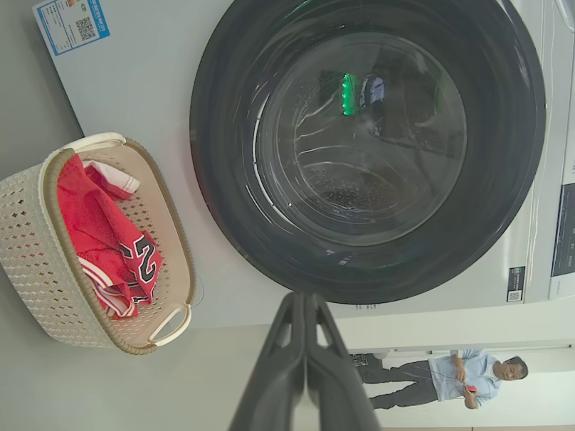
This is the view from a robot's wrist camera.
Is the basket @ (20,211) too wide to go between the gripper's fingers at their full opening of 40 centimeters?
no
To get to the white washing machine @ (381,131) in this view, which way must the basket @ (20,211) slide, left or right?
right
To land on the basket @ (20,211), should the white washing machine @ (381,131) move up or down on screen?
down
